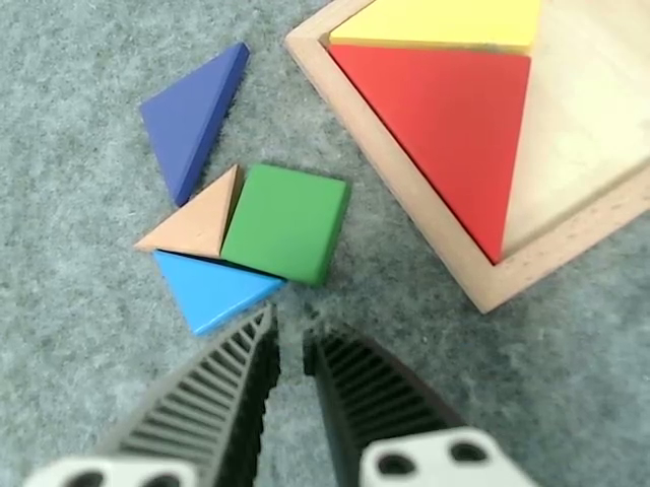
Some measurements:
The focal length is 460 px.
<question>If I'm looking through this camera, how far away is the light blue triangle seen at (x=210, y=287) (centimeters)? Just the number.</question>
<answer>15.6</answer>
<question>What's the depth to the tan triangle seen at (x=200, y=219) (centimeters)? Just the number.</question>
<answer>16.4</answer>
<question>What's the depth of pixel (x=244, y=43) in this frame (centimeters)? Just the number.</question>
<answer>18.8</answer>
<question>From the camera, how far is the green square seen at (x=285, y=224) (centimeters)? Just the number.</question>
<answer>15.2</answer>
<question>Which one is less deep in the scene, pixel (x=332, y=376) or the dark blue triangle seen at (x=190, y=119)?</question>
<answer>pixel (x=332, y=376)</answer>
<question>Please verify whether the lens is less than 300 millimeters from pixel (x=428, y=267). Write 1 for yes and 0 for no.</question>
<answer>1</answer>
